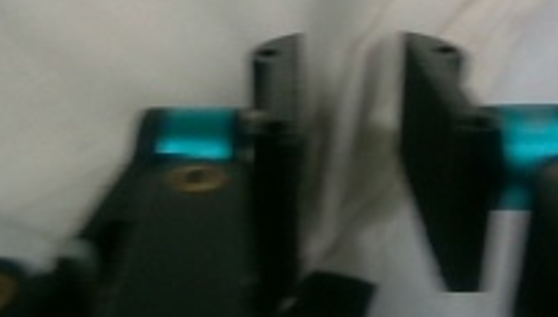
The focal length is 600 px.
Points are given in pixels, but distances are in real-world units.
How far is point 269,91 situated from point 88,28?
0.048 meters

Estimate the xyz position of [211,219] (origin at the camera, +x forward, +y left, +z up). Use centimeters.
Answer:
(6.6, 0.7, -0.7)

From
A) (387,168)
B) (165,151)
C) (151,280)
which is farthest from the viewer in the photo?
(387,168)

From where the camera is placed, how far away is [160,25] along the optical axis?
113 millimetres

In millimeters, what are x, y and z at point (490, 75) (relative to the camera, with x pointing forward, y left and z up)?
(114, -41, 16)

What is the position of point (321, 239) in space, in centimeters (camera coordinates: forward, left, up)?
(9.7, -0.7, -1.3)

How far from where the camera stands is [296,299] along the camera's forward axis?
9.5 centimetres

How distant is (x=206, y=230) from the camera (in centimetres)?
6.4

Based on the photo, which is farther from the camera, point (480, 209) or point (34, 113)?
point (34, 113)

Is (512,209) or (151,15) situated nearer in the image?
(512,209)

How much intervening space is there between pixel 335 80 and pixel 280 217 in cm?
3.5

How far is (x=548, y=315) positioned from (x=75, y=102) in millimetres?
81

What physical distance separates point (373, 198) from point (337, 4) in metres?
0.039

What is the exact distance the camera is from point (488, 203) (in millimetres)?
77

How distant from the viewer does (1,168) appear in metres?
0.101

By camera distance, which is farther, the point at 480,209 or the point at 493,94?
the point at 493,94

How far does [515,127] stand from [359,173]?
3.1 cm

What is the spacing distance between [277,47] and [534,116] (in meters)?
0.039

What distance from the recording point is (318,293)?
95 mm

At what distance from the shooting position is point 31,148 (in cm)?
10.2

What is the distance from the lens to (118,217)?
7.0cm

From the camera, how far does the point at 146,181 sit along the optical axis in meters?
0.073

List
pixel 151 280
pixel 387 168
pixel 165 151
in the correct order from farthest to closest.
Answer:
pixel 387 168 → pixel 165 151 → pixel 151 280
